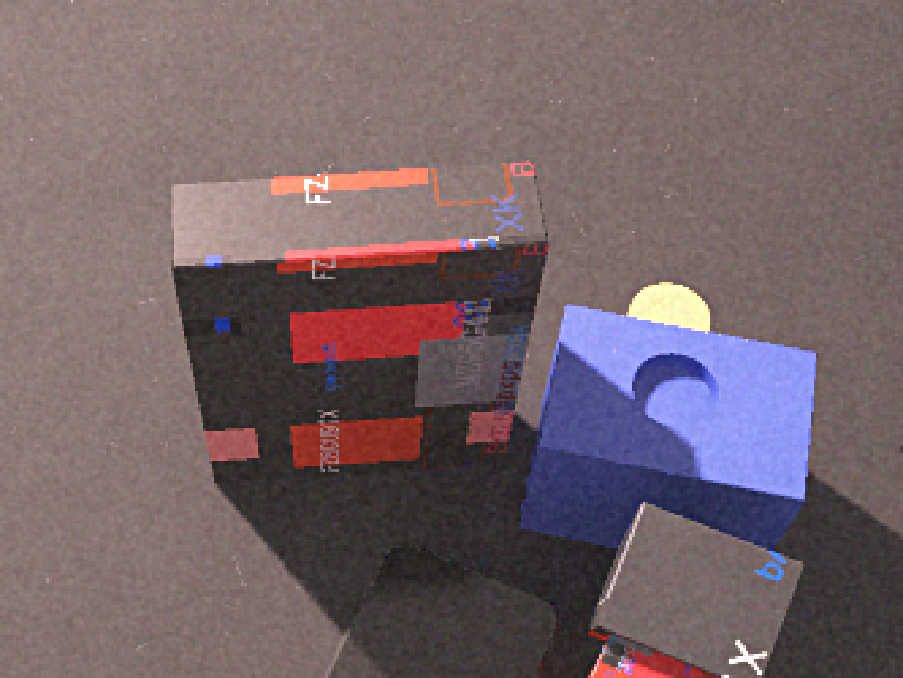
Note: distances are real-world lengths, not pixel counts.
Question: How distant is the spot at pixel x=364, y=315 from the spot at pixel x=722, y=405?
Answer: About 14.5 cm.

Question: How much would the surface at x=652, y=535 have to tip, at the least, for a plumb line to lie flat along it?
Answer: About 70°.

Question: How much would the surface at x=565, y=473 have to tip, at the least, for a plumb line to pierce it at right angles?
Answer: About 90°.

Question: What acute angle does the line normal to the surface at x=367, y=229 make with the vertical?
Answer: About 0°.

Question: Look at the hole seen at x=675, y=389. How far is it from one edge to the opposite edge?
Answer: About 3.3 cm.

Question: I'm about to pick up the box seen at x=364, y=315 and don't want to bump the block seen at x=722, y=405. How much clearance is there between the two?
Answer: About 1.2 cm.

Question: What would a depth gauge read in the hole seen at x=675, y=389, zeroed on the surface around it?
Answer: About 0.8 cm.

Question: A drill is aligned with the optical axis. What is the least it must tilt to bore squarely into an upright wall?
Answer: About 57°.

